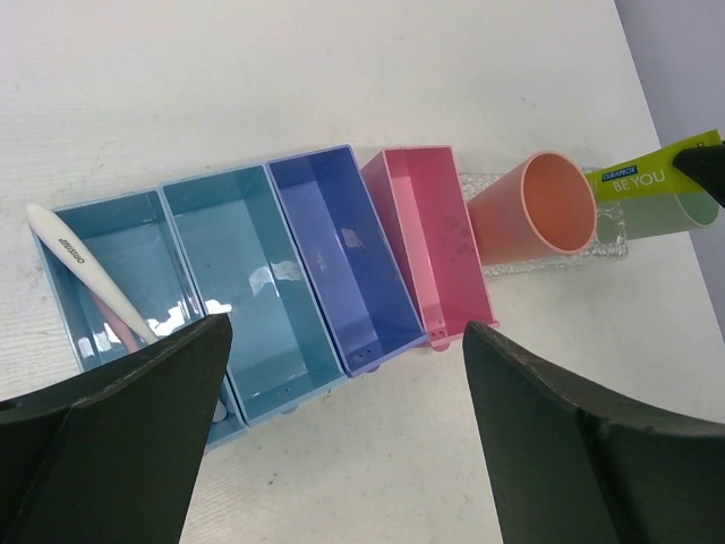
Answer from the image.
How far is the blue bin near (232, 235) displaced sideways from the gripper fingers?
Left: 10.3 centimeters
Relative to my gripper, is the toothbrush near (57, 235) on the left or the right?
Left
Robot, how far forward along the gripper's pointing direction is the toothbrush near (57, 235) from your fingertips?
~9.6 centimeters
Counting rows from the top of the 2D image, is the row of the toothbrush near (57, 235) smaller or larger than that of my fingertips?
Smaller
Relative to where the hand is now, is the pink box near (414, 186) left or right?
Right
